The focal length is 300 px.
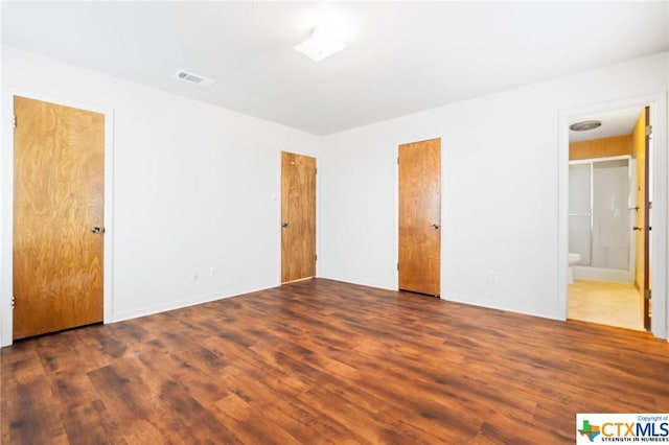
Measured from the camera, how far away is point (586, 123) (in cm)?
449

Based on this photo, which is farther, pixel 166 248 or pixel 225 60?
pixel 166 248

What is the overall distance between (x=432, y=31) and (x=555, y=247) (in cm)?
256

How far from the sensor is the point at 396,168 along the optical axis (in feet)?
15.0

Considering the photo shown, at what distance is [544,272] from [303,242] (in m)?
3.51

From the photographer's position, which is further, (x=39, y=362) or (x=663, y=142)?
(x=663, y=142)

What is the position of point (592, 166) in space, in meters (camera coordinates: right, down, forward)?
(4.81, -1.04, 5.58)

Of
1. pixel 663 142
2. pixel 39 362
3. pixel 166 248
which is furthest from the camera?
pixel 166 248

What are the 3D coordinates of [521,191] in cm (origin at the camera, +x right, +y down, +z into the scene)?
(217, -36, 347)

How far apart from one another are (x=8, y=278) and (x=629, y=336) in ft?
18.1

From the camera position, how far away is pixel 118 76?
315cm

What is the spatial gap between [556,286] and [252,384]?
321 centimetres

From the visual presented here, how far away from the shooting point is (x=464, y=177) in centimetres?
391

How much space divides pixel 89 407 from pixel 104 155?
2.45 metres

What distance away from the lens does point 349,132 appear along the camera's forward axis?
17.0ft

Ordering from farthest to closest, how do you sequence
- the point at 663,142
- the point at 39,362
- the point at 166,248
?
the point at 166,248 > the point at 663,142 > the point at 39,362

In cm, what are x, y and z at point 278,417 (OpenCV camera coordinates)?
(-31, 108, 165)

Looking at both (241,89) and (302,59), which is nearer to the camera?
(302,59)

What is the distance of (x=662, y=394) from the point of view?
5.98ft

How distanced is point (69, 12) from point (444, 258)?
4398mm

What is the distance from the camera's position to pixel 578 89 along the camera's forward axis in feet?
10.2

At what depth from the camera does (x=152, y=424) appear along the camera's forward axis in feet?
5.24

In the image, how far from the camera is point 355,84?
333cm
